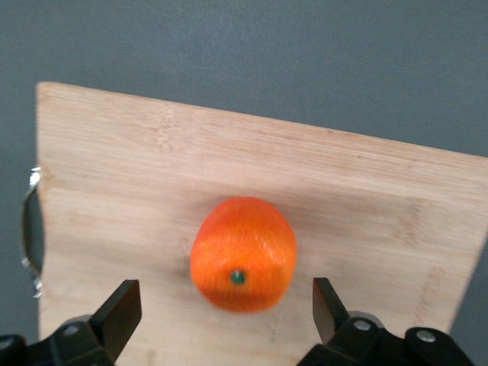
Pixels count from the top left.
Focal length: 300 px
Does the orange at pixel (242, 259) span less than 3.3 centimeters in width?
No.
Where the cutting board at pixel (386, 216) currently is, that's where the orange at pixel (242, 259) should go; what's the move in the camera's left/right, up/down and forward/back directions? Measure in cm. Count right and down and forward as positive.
+10, -2, +5
